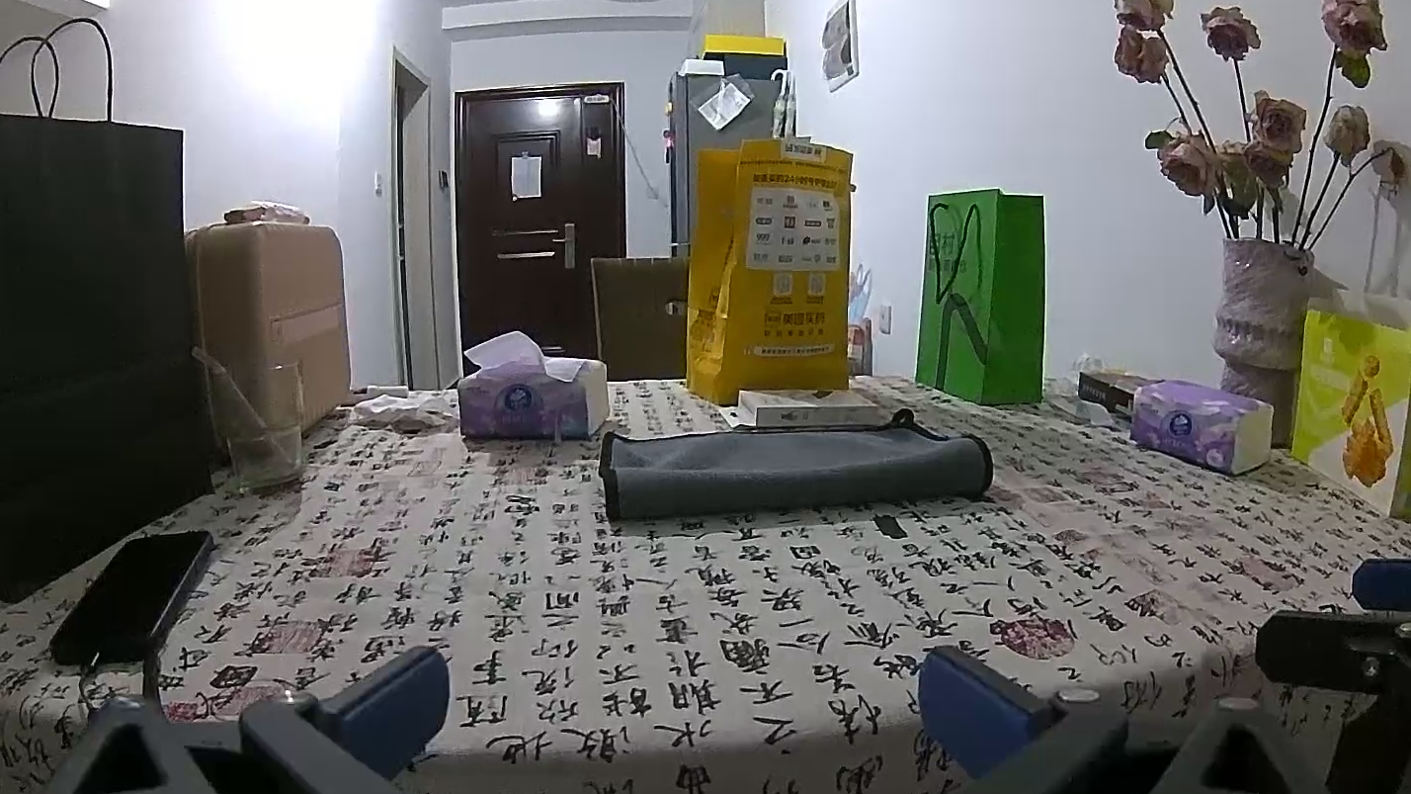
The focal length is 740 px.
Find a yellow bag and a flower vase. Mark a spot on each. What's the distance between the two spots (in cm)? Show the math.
Yellow bag: pixel (769, 251), depth ≈ 80.1 cm
Flower vase: pixel (1258, 336), depth ≈ 65.1 cm
Offset across the image ≈ 57.1 cm
Depth offset = 80.1 − 65.1 = 15.0 cm
Distance = √(offset across the image² + depth offset²) = √(57.1² + 15.0²) = 59.0 cm
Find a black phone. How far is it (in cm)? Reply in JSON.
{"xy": [126, 613], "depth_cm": 32.2}
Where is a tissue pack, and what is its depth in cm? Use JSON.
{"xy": [1219, 430], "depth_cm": 57.5}
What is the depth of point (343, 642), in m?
0.334
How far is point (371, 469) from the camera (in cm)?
62.5
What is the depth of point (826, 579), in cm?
40.7
